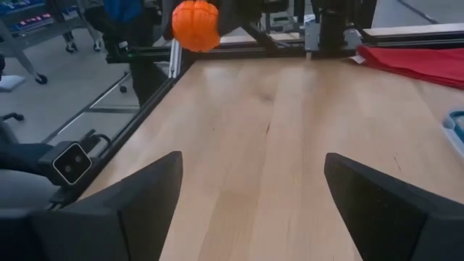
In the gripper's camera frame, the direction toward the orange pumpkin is up.
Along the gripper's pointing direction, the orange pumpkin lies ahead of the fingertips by 14.8 cm.
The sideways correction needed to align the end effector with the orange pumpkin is 4.4 cm to the left.
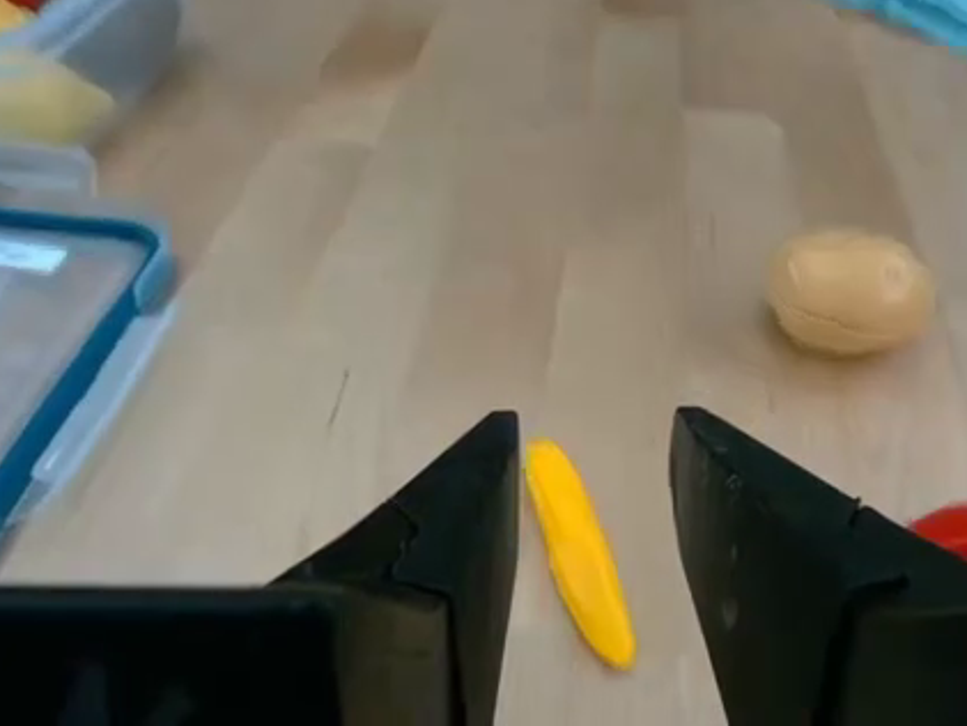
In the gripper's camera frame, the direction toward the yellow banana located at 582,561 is down.
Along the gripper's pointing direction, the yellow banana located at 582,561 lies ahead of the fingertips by 7.1 cm.
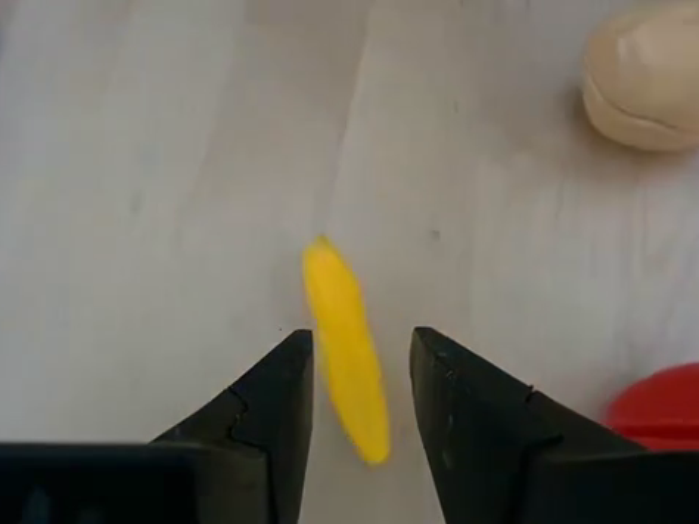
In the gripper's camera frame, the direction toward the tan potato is up.
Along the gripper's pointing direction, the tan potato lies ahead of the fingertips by 5.1 cm.
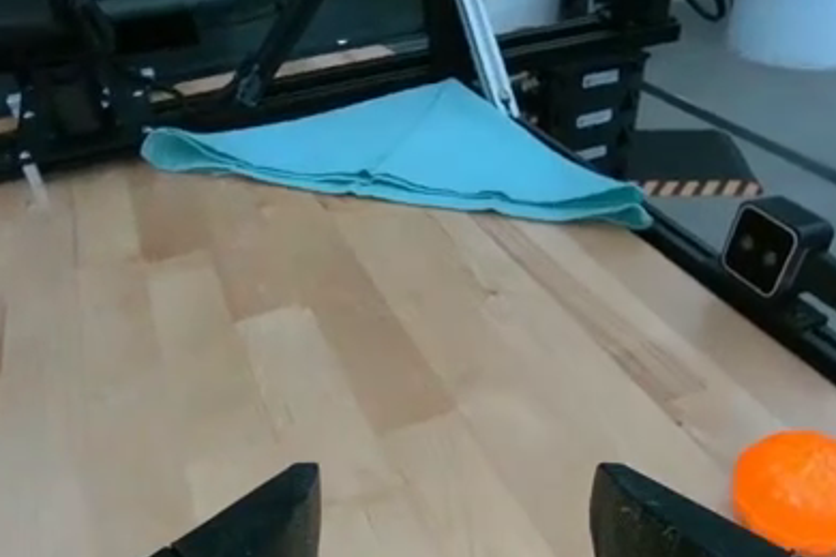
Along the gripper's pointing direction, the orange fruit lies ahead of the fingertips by 14.9 cm.
